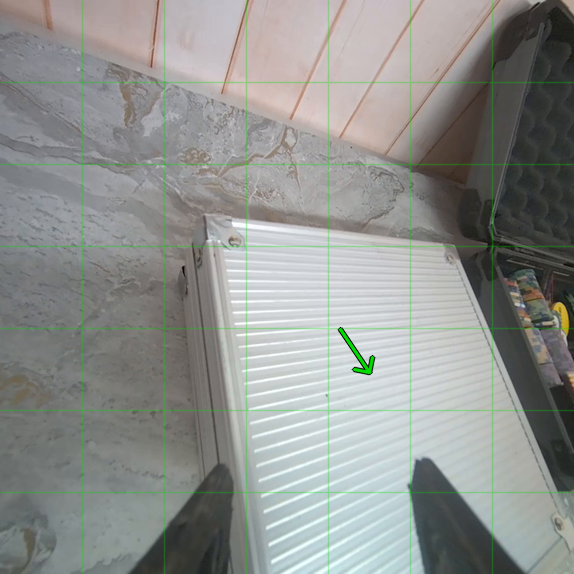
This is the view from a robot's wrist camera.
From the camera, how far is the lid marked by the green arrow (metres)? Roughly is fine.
0.17 m
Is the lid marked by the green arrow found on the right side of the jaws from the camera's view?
Yes
